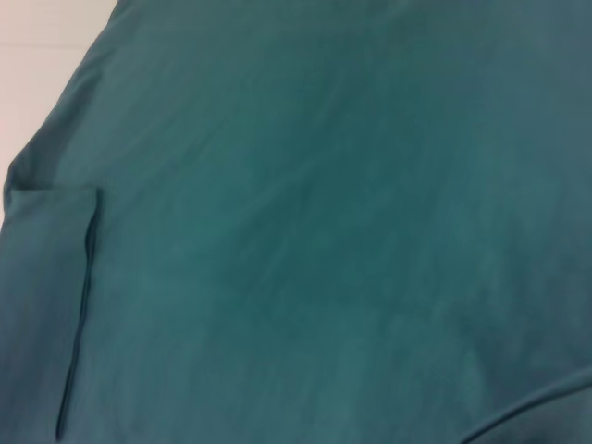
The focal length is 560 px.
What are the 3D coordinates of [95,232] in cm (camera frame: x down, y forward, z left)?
(0.6, 42.8, 15.6)

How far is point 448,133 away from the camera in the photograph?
1.126ft

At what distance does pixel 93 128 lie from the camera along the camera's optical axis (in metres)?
0.483

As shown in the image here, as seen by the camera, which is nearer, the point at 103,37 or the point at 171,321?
the point at 171,321

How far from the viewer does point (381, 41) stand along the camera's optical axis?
396 mm

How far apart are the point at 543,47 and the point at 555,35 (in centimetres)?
1.0

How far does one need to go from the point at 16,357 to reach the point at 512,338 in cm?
33.4

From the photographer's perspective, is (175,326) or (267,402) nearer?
(267,402)

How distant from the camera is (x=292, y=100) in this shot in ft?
1.330

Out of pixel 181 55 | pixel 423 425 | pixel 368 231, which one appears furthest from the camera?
pixel 181 55

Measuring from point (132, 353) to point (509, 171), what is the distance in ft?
0.850

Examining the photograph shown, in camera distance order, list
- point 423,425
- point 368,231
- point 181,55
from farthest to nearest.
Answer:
point 181,55, point 368,231, point 423,425

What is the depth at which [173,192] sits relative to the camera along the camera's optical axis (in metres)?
0.414

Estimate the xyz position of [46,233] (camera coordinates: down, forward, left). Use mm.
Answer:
(7, 439, 198)

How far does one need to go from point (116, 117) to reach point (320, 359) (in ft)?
0.942

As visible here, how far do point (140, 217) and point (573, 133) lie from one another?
0.959ft

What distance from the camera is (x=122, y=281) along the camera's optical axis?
1.306 ft

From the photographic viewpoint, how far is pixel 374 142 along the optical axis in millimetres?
361

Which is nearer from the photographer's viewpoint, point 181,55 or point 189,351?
point 189,351

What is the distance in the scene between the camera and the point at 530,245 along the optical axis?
29.5 centimetres

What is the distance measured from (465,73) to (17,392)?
0.368 meters

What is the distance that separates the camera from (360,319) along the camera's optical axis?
1.032ft

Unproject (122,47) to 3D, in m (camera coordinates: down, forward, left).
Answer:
(-0.162, 0.515, 0.163)
